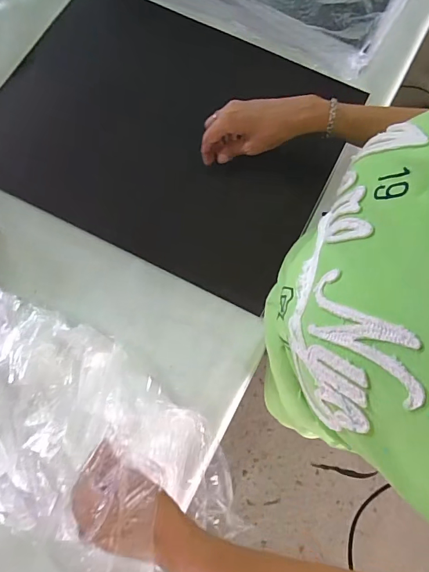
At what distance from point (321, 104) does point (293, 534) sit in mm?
1322

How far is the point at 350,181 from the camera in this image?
26.9 cm

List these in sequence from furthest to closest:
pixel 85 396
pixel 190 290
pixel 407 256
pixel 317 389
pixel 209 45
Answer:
pixel 209 45
pixel 190 290
pixel 85 396
pixel 317 389
pixel 407 256

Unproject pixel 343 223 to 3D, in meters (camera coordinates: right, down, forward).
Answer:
(0.096, -0.047, 0.268)

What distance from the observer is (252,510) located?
130.9 cm

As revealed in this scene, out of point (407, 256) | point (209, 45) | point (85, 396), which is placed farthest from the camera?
point (209, 45)

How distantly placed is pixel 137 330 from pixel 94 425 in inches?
4.60

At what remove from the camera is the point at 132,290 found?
547mm

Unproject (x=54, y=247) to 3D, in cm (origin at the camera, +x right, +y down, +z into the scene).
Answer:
(-21.4, -5.8, 57.5)

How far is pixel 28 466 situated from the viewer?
1.529 feet

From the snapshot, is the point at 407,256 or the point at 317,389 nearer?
the point at 407,256

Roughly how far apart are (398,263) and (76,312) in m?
0.440

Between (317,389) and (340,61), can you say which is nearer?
(317,389)

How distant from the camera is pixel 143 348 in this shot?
52.5 centimetres

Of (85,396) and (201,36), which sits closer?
(85,396)

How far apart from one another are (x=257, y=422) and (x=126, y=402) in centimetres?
92.3

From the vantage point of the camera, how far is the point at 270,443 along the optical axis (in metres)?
1.306

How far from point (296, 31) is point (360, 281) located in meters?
0.501

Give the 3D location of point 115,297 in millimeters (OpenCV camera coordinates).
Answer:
(-125, 12, 547)

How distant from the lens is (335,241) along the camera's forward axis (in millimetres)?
274

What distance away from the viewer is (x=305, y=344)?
260 millimetres

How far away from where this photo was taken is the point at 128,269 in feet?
1.819

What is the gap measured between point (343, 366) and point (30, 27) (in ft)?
2.450
